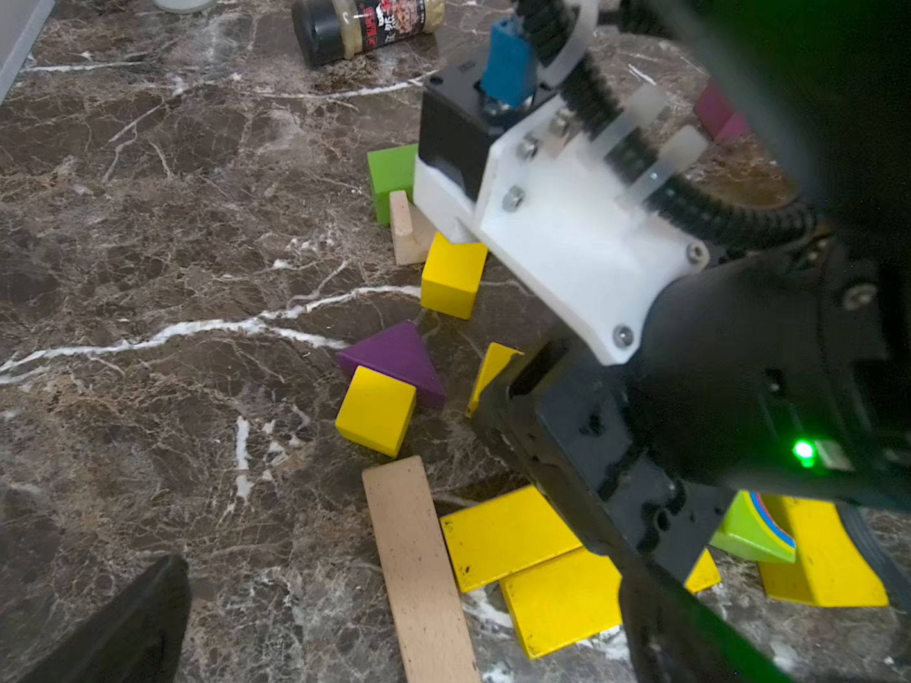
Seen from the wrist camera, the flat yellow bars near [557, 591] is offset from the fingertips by 6.6 cm to the right.
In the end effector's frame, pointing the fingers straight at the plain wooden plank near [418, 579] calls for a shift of 0.7 cm to the right and 8.6 cm down.
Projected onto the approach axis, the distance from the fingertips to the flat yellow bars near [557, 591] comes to 5.6 cm.
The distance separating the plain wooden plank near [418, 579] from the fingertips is 10.5 cm.
